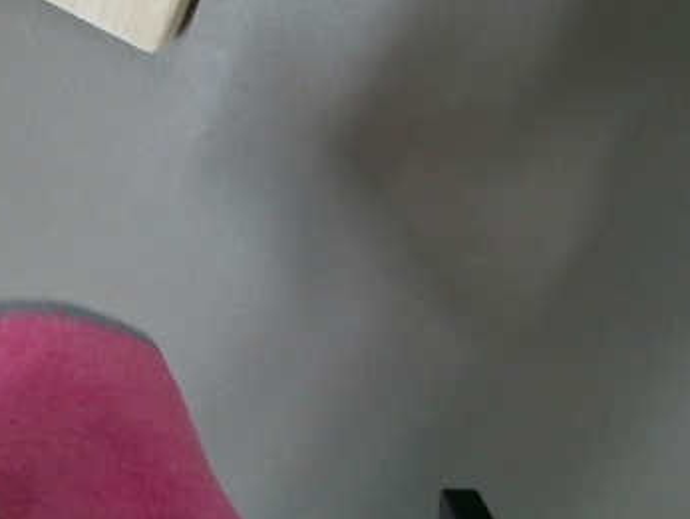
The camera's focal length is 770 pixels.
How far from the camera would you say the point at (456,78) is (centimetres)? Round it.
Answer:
26 centimetres
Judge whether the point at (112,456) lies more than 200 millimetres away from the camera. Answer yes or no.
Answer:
no
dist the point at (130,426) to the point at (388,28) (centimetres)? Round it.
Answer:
16 centimetres
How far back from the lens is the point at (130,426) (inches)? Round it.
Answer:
7 inches
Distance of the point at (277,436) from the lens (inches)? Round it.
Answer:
14 inches
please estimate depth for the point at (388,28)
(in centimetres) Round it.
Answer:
26 centimetres
